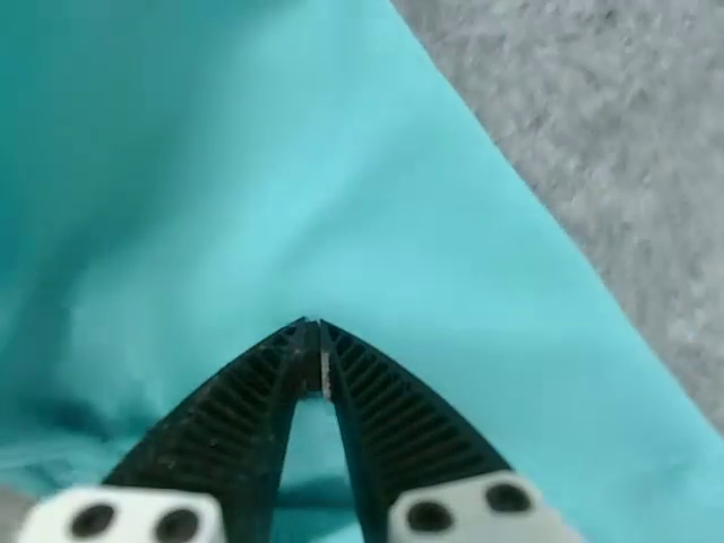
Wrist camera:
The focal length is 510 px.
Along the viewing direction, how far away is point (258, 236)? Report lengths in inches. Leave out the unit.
5.0

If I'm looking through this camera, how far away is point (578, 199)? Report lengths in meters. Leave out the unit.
0.126

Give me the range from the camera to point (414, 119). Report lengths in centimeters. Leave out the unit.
12.0

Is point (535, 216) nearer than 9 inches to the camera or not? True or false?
true

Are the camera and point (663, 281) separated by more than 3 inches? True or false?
true

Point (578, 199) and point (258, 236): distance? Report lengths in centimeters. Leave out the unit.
7.9

